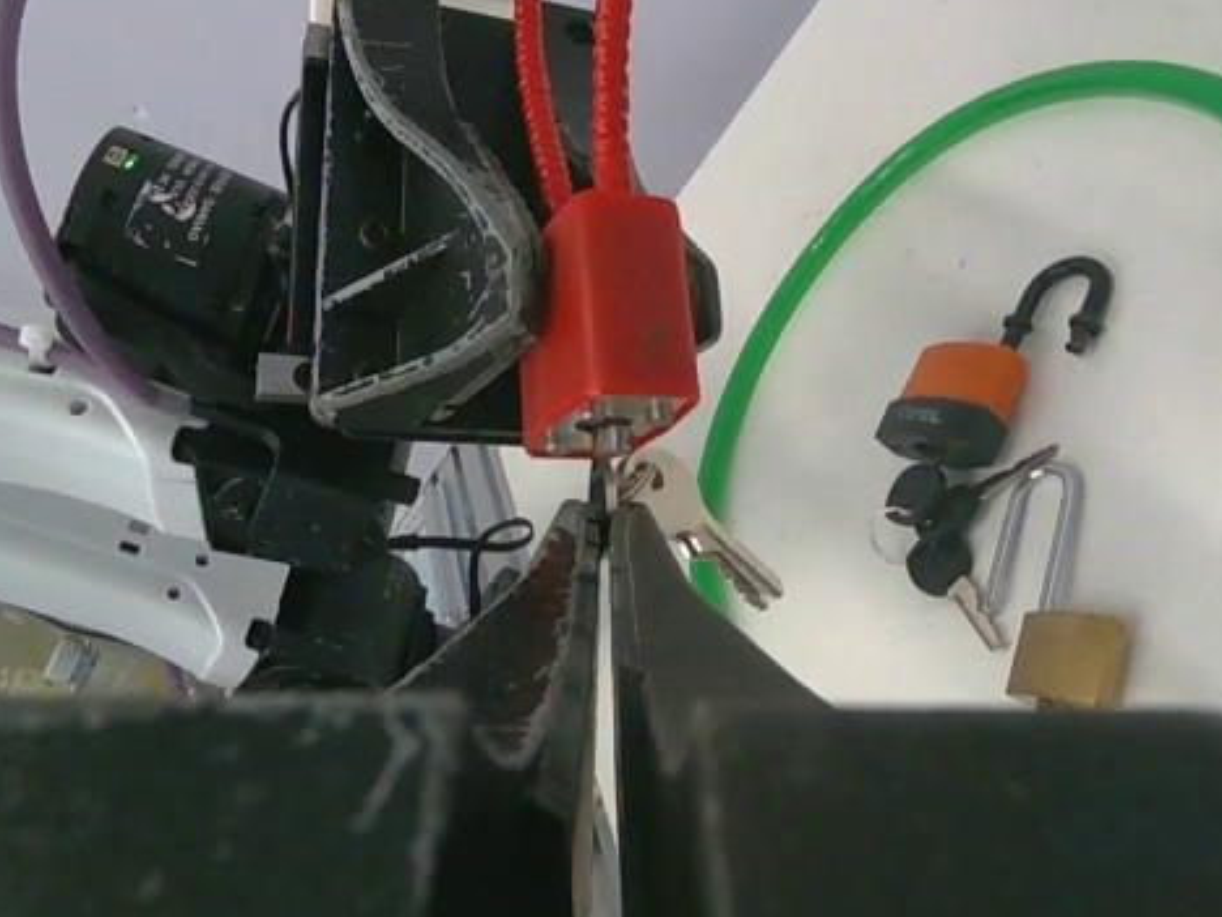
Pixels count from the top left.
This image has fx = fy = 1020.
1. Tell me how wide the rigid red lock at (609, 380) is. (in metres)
The rigid red lock at (609, 380): about 0.021 metres.
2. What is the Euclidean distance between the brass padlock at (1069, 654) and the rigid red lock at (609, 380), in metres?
approx 0.208 metres
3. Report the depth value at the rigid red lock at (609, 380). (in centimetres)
It's 13.3 centimetres away.
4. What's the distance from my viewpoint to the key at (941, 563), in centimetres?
Somewhere near 34.3 centimetres.
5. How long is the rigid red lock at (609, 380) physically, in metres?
Somewhere around 0.037 metres.
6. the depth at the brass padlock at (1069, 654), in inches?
Roughly 11.1 inches.
